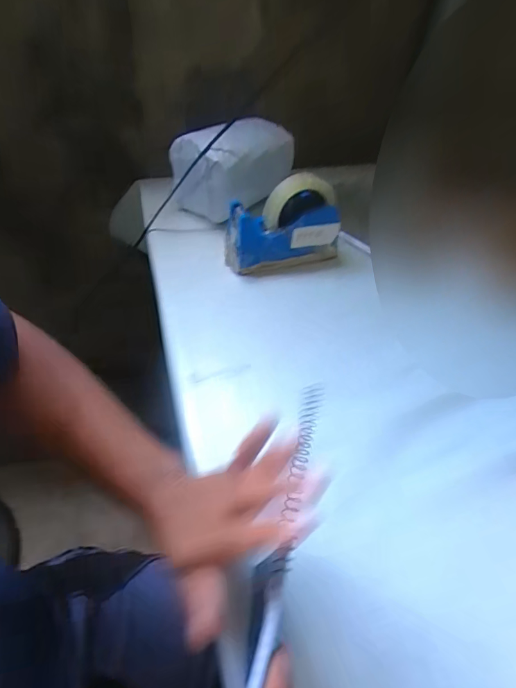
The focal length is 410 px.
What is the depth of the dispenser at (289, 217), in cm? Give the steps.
Opposite edges: (227, 223), (340, 223)
Actual size ≈ 15.9 cm
Apparent size = 340 − 227 = 113 px
Distance = focal length × actual size ÷ apparent size = 410 × 15.9 ÷ 113 = 57.7 cm
